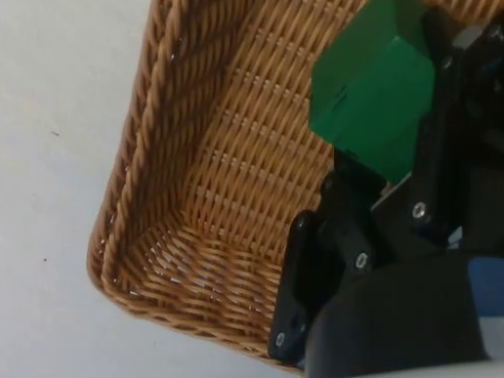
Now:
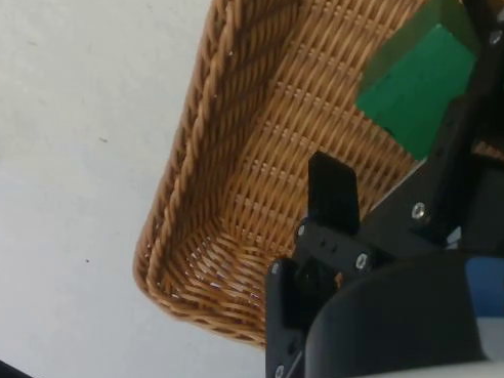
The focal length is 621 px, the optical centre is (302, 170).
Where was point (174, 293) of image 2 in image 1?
[132, 290]
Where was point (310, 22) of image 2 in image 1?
[268, 5]
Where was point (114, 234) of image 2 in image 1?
[72, 228]
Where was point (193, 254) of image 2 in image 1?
[152, 249]
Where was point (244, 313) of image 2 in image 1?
[206, 309]
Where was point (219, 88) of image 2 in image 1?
[169, 75]
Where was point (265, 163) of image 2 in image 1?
[226, 153]
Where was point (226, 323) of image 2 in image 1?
[187, 320]
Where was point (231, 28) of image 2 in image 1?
[177, 11]
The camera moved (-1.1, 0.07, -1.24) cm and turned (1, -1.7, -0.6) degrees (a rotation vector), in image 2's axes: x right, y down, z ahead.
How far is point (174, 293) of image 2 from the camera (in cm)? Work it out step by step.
Same point in image 1: (132, 290)
Lens distortion: small
Corrected for the turn = (132, 290) rotated by (-1, 1.7, 0.6) degrees = (150, 299)
Disparity in x = 150 − 174 = -24 px
Pixels from centre = 150 − 302 = -152 px
Depth = (focal length × move right − pixels from centre × move ahead) / disparity = (621 × (-1.1) − (-152) × (-1.24)) / (-24) = (-683.1 − 188.48) / (-24) = -871.58 / (-24) = 36.3 cm
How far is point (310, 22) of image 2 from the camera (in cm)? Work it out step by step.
Same point in image 1: (268, 5)
Lens distortion: small
Corrected for the turn = (268, 5) rotated by (-1, 1.7, 0.6) degrees = (288, 16)
Disparity in x = 288 − 310 = -22 px
Pixels from centre = 288 − 302 = -14 px
Depth = (focal length × move right − pixels from centre × move ahead) / disparity = (621 × (-1.1) − (-14) × (-1.24)) / (-22) = (-683.1 − 17.36) / (-22) = -700.46 / (-22) = 31.8 cm
